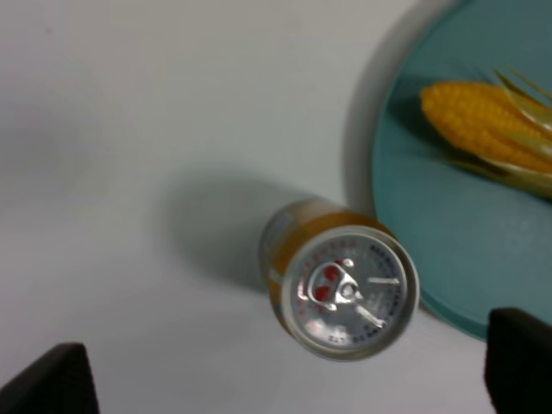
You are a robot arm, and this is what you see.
> Pixel (437, 90) closer than 40 centimeters to the lens? (Y/N)
Y
> 50 centimeters: is pixel (223, 285) farther than that from the camera? (Y/N)
N
> Which has more distance from the camera: pixel (177, 290) or pixel (388, 303)?
pixel (177, 290)
